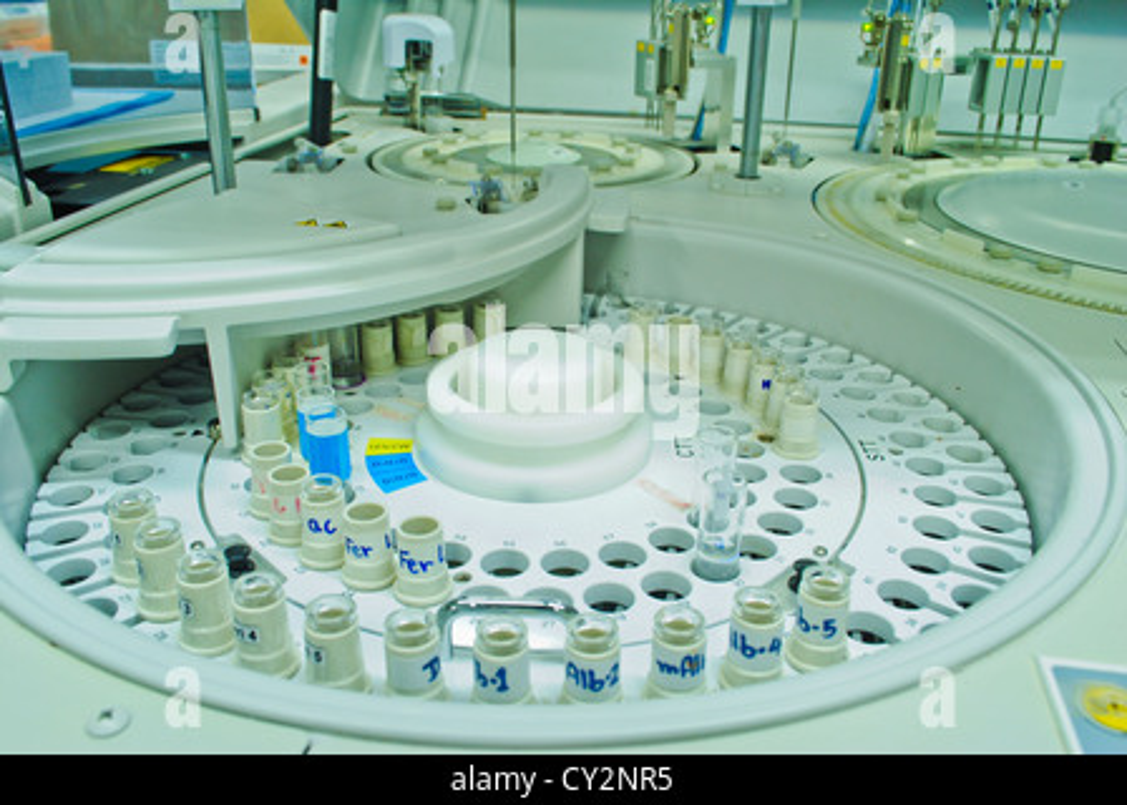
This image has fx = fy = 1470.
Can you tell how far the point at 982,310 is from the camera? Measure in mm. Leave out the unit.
748
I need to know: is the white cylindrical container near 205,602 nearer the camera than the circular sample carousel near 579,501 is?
yes
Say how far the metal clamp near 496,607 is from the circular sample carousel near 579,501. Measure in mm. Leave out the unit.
103
